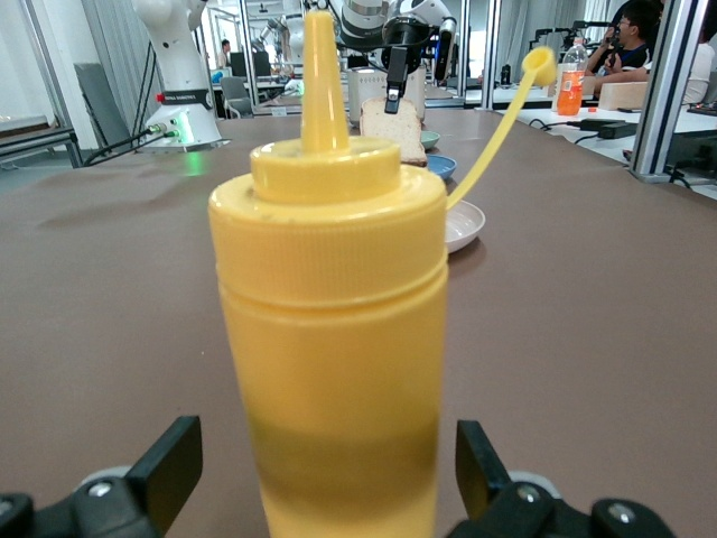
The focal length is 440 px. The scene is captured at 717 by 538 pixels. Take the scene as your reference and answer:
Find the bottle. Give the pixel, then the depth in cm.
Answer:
(331, 314), 9.9 cm

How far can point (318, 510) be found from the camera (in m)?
0.130

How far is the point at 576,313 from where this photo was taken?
1.149ft

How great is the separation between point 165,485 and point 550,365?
25.0cm

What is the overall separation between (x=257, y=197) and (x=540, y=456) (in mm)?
207

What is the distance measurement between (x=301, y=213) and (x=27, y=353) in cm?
35.8

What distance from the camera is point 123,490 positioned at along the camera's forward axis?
0.107 meters

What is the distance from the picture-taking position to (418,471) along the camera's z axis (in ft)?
0.451

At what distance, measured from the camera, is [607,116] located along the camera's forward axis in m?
1.528

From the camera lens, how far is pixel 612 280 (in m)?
0.397

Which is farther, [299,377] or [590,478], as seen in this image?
[590,478]

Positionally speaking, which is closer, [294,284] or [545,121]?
[294,284]

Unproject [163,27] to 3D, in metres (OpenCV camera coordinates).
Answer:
(-0.489, -0.600, 1.059)

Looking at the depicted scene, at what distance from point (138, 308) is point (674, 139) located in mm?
878

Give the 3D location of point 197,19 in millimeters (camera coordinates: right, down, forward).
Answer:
(-430, -661, 1130)

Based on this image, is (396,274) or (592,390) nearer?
(396,274)

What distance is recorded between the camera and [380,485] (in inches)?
5.05

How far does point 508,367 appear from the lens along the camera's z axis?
0.961ft
